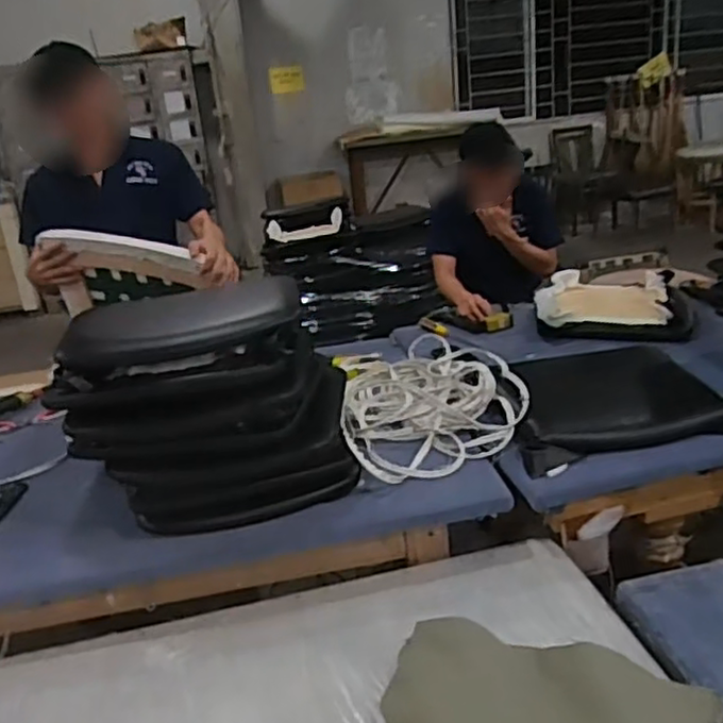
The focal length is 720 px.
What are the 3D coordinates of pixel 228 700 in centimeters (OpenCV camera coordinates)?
(-21.3, 53.9, 114.8)

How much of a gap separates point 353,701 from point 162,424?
22.69 inches

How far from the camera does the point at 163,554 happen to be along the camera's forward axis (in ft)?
4.421

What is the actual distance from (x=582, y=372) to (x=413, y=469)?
582 mm

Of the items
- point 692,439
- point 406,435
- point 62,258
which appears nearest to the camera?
point 692,439

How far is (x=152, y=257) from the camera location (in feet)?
5.609

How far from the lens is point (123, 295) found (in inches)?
73.70

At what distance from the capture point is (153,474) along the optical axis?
1.353 meters

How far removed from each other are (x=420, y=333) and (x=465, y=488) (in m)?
0.770

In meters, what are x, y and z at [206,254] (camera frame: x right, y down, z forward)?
(-0.365, -0.252, 1.700)

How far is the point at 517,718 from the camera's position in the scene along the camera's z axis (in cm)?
98.2

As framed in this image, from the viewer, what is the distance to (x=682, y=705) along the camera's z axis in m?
0.962

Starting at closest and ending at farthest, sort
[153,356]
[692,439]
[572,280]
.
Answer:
1. [153,356]
2. [692,439]
3. [572,280]

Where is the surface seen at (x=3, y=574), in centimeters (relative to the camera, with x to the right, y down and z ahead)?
(-65.3, 38.9, 131.4)

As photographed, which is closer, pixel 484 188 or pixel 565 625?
pixel 565 625

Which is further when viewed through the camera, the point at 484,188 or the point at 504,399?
the point at 484,188

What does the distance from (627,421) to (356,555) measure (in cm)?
61.1

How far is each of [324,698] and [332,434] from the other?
46.2 cm

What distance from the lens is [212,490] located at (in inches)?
54.38

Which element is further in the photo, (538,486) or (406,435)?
(406,435)

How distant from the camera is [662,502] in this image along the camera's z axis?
58.63 inches

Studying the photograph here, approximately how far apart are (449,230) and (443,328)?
738 mm

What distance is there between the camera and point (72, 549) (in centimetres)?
135.3
